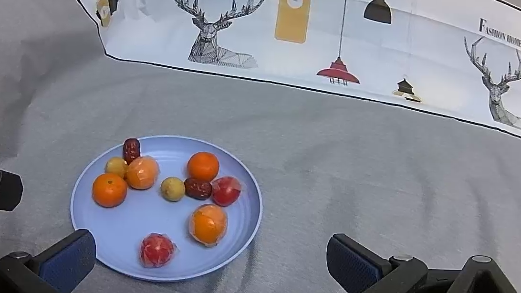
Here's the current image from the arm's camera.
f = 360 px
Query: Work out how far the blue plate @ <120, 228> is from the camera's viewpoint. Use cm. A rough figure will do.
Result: 35 cm
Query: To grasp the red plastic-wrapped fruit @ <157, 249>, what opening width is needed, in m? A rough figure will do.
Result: 0.03 m
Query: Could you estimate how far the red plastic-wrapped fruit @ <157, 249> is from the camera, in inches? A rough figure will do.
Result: 12 in
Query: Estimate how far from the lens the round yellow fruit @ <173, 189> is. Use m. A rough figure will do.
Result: 0.38 m
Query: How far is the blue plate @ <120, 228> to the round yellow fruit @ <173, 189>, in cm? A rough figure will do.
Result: 7 cm
